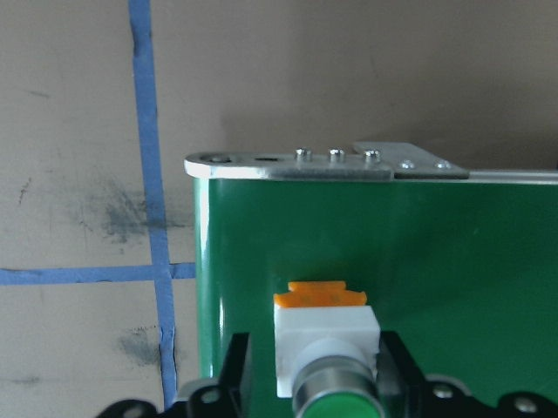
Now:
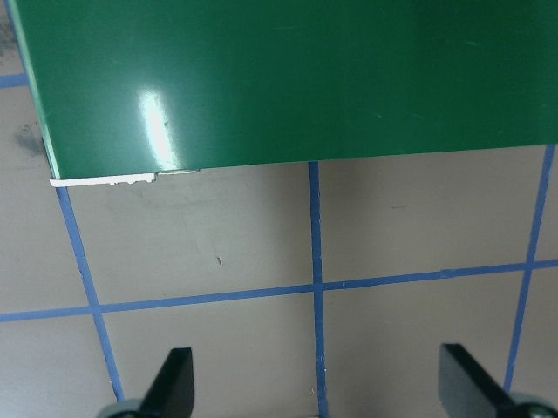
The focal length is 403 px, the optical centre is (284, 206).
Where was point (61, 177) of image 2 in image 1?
out of view
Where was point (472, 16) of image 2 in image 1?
out of view
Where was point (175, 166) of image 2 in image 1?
out of view
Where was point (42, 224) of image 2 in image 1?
out of view
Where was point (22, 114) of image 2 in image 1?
[136, 314]
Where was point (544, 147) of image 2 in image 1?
out of view
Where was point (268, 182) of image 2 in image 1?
hidden
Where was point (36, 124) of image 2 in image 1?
[153, 328]
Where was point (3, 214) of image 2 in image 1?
out of view
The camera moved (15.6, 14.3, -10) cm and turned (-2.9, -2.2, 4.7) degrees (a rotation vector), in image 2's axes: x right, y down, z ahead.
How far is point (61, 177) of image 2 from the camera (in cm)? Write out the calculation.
Match in image 1: out of view, so can't triangulate
Depth by eye ≈ 30.7 cm
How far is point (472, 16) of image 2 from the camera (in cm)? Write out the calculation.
Match in image 1: out of view, so can't triangulate
Depth by eye ≈ 29.1 cm
